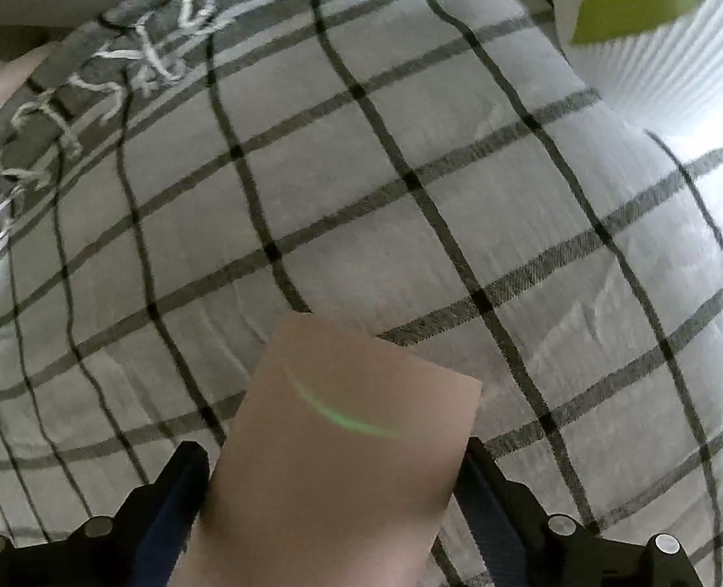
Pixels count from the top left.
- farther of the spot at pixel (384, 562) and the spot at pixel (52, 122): The spot at pixel (52, 122).
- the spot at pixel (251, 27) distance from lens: 18 centimetres.
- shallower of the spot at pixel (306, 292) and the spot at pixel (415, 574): The spot at pixel (415, 574).
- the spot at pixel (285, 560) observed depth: 8 centimetres.
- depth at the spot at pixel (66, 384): 17 centimetres.
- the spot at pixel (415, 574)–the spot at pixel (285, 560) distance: 4 centimetres.
